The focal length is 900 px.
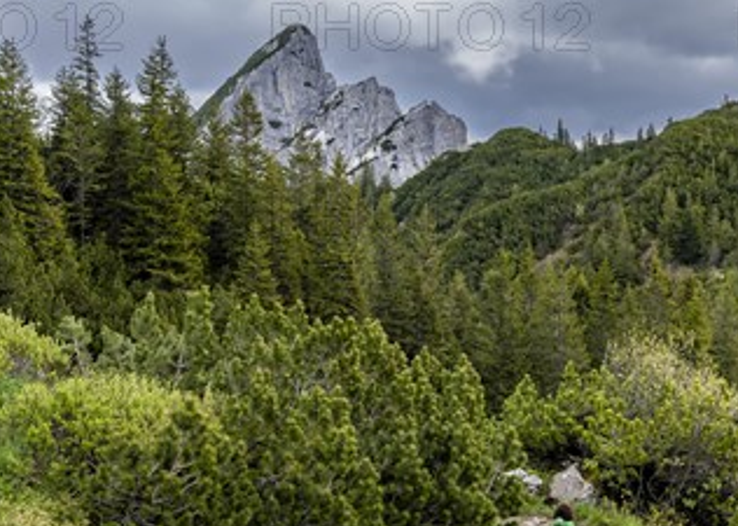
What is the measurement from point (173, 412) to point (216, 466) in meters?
1.07

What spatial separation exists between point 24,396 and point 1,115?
4454cm

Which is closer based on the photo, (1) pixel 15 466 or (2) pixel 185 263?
(1) pixel 15 466

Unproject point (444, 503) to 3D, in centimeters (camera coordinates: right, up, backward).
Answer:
(128, -406, -1491)

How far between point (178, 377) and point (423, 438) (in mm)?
5262

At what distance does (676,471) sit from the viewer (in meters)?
26.2

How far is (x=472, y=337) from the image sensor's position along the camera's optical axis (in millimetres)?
68604

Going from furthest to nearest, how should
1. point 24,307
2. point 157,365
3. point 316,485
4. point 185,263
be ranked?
point 185,263, point 24,307, point 157,365, point 316,485

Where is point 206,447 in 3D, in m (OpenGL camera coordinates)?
(-2.27, -2.64, -13.09)

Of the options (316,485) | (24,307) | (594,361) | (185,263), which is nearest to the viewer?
(316,485)

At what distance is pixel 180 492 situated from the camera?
13.0 metres

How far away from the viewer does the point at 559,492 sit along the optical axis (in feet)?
88.4

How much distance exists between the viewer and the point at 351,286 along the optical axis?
65.6 m

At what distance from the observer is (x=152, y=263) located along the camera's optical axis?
56672 millimetres

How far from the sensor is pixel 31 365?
771 inches

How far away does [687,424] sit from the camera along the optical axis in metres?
25.8

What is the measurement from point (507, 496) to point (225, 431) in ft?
17.9

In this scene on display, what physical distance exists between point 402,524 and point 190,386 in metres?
5.38

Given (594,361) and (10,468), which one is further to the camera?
(594,361)

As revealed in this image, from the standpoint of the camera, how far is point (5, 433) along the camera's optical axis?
614 inches

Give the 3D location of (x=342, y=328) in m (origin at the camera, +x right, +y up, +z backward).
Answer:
(-0.45, -1.18, -16.14)

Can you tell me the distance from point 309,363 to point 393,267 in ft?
193

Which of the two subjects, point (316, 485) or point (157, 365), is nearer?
point (316, 485)
